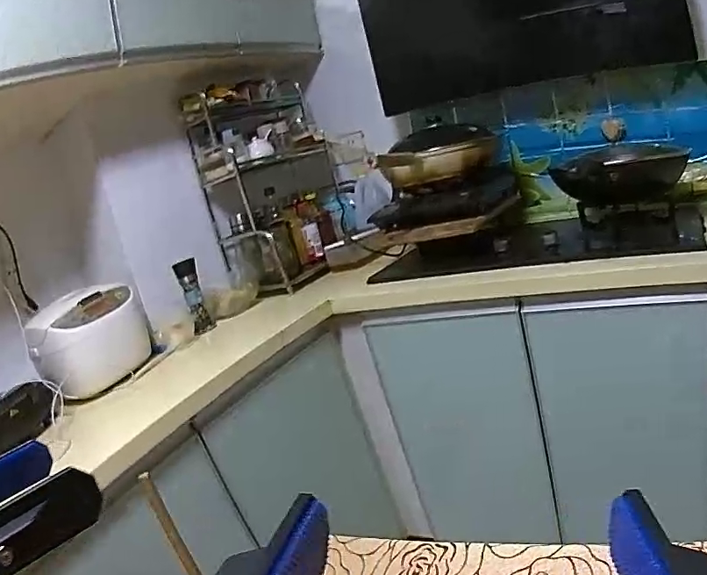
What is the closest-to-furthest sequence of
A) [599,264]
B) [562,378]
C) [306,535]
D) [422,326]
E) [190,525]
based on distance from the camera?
[306,535] → [190,525] → [599,264] → [562,378] → [422,326]

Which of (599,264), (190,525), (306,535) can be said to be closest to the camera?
(306,535)

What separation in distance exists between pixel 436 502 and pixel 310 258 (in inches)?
29.28

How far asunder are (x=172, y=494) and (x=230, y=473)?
0.14m

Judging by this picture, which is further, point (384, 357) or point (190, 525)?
point (384, 357)

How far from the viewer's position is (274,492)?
1.02 metres

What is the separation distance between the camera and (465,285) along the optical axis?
1028mm

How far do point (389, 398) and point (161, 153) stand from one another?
864mm

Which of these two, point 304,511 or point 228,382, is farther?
point 228,382

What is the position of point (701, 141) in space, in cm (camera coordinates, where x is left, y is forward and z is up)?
(-85.5, 114.3, 41.0)

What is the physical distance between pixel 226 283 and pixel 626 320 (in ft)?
3.40

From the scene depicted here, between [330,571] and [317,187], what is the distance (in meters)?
1.25

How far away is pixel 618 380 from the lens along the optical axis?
919 mm

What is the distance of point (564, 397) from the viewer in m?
0.99

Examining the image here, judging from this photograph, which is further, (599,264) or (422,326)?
(422,326)

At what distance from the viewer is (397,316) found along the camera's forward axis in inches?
44.89

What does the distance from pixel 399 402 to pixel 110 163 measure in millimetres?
917

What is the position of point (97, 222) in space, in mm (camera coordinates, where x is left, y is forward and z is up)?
(647, 1248, 179)

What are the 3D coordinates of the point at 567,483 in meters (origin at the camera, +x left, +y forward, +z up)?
(-0.461, 1.056, -0.424)

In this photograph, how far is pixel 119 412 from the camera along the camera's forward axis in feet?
3.02

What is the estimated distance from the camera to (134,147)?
1276 millimetres

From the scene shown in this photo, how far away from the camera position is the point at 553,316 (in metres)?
0.95

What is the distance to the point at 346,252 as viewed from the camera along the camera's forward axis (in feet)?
4.80
